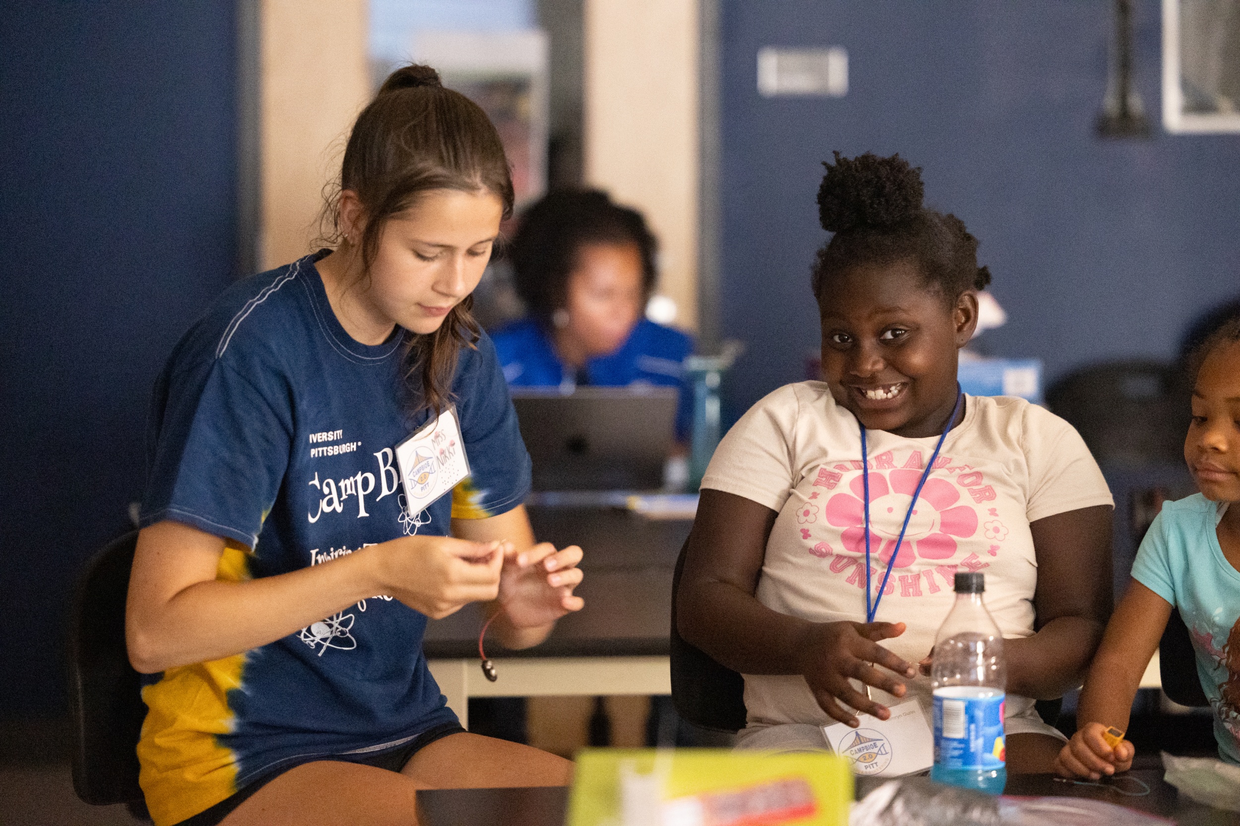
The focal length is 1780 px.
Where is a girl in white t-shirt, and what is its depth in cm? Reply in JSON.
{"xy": [954, 525], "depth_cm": 209.2}
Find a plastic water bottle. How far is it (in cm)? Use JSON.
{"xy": [970, 695], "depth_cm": 173.6}
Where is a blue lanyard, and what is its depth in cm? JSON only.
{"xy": [906, 516], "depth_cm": 209.9}
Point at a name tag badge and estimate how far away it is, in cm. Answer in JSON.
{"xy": [432, 461], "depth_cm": 206.6}
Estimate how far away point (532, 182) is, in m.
4.540
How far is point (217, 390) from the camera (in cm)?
190.1
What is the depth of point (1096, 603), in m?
2.048
